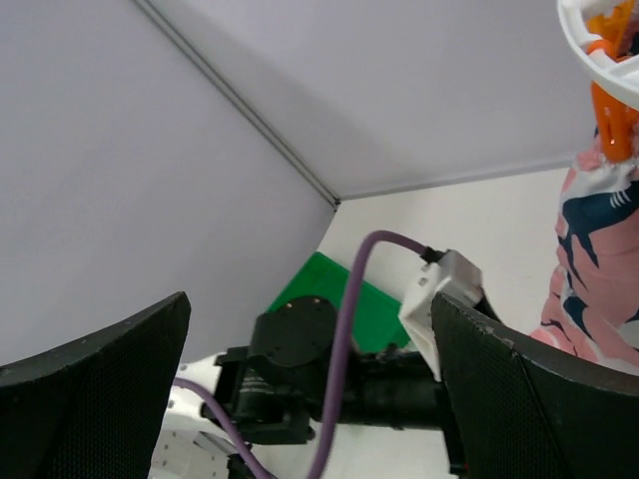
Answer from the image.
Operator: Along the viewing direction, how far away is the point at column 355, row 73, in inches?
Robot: 31.2 in
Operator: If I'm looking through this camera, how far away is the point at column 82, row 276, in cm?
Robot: 79.3 cm
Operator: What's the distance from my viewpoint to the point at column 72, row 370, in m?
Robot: 0.077 m
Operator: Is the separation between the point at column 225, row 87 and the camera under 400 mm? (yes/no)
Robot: No
